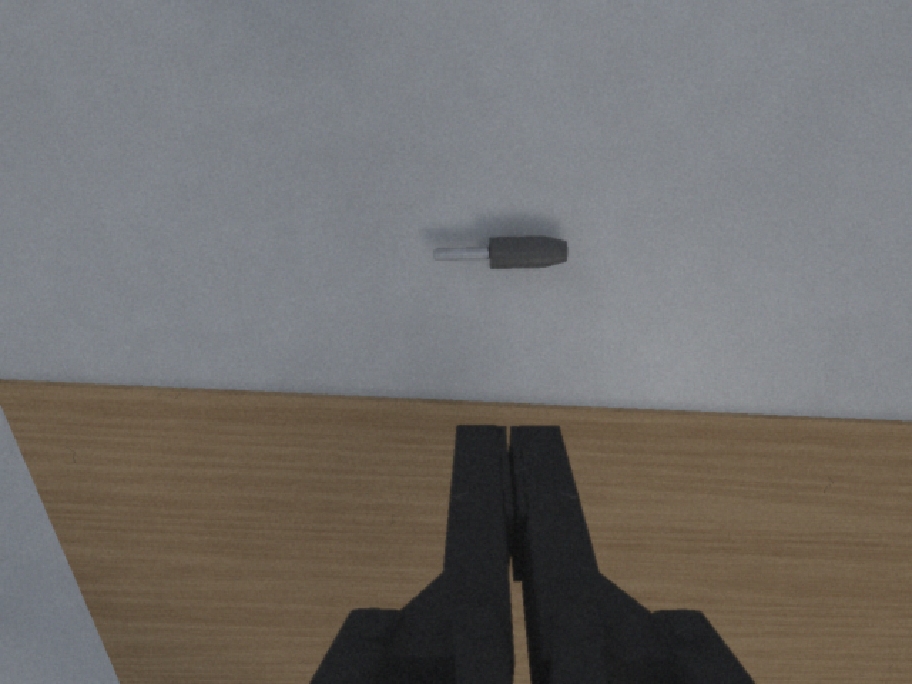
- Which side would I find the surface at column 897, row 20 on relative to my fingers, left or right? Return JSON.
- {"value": "right"}
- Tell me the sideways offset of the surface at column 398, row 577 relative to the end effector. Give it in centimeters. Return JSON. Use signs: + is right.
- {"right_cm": -3.8}
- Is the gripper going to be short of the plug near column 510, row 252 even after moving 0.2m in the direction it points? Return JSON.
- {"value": false}
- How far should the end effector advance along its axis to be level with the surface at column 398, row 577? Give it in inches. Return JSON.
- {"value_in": 3.5}
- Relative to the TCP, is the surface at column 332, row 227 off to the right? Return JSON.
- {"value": false}
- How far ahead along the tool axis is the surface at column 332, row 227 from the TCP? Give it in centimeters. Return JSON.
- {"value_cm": 9.3}
